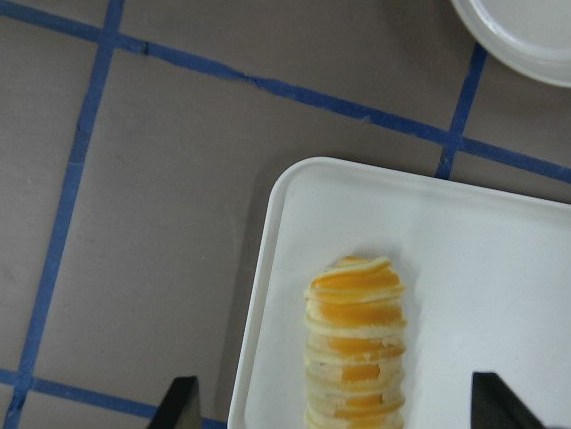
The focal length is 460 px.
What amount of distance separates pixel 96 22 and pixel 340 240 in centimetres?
21.1

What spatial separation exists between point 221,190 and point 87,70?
0.374 ft

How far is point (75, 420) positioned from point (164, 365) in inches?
2.95

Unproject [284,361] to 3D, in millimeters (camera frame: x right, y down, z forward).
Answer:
(-1, 103, 323)

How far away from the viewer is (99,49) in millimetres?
300

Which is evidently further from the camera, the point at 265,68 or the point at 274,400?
the point at 274,400

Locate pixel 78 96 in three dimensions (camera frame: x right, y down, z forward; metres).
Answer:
(-0.133, -0.076, 0.303)

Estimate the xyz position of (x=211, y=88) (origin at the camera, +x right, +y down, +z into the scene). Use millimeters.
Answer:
(-48, -82, 305)

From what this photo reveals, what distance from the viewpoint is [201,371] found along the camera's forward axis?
32.6 centimetres

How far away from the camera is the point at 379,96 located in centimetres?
30.8

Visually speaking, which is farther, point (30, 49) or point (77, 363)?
point (77, 363)

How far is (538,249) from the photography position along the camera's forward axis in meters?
0.321

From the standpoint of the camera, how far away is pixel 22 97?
30.2cm

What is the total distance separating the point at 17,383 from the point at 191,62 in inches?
9.86

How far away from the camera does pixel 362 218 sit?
12.40 inches

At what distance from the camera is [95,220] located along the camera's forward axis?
31.3 cm

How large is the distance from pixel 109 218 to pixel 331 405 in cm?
18.8

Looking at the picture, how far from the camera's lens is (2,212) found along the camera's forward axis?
0.310 metres

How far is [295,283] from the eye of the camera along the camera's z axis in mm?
318

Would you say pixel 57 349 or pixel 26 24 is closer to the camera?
pixel 26 24
